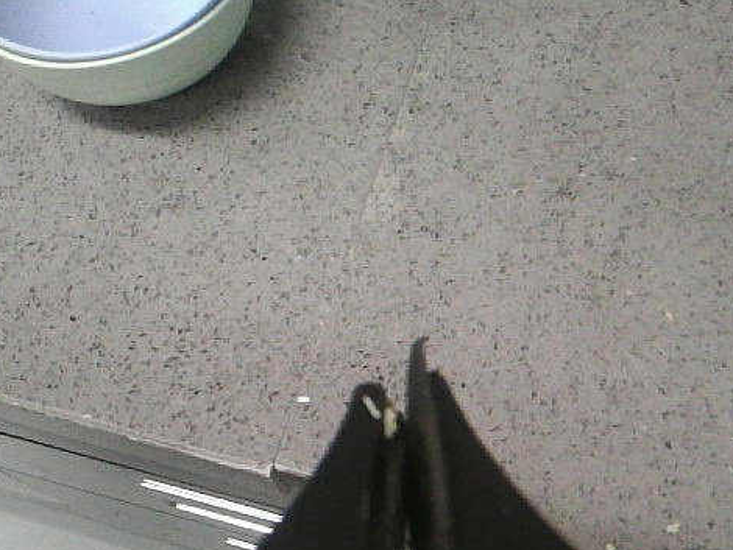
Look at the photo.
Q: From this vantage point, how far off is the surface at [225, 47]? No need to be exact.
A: The surface at [225, 47] sits about 0.35 meters away.
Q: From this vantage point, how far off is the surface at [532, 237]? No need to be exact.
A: The surface at [532, 237] sits about 0.32 meters away.
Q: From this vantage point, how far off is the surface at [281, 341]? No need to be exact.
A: The surface at [281, 341] sits about 0.31 meters away.
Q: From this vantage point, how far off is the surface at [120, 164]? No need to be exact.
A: The surface at [120, 164] sits about 0.36 meters away.
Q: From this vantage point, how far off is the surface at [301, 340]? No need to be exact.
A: The surface at [301, 340] sits about 0.31 meters away.
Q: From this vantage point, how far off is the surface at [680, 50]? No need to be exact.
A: The surface at [680, 50] sits about 0.36 meters away.
